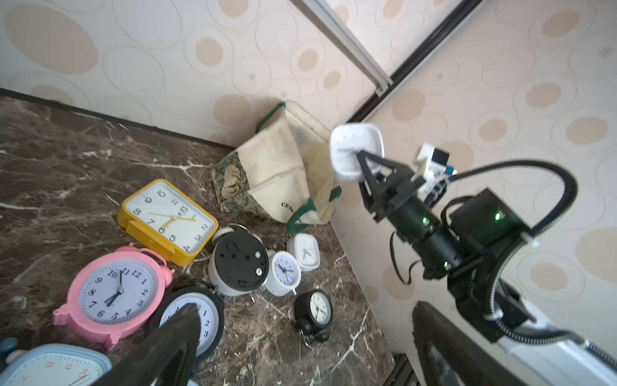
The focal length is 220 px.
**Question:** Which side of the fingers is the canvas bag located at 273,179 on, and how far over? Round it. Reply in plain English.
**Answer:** Should be 7 cm left.

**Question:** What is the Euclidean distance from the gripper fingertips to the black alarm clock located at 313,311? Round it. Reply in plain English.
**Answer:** 44 cm from the fingertips.

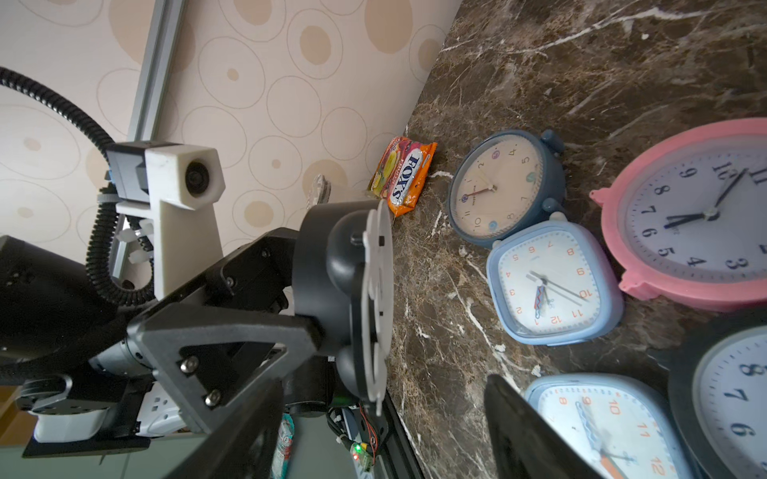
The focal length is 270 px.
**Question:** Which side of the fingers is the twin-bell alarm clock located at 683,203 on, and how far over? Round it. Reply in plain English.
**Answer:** Should be 20 cm right.

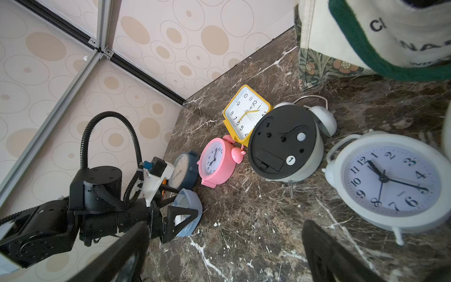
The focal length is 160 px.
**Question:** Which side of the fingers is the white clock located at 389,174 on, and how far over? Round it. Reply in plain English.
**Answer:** Should be 17 cm right.

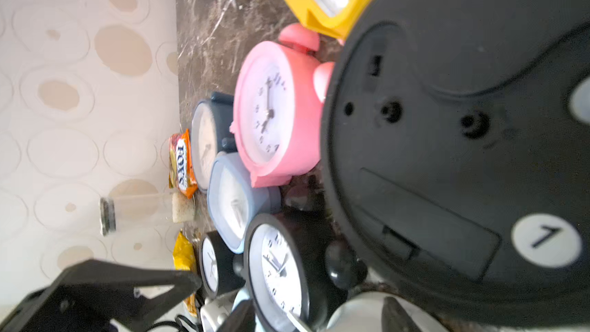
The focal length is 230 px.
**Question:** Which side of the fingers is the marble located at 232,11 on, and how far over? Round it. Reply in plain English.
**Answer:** Should be 12 cm left.

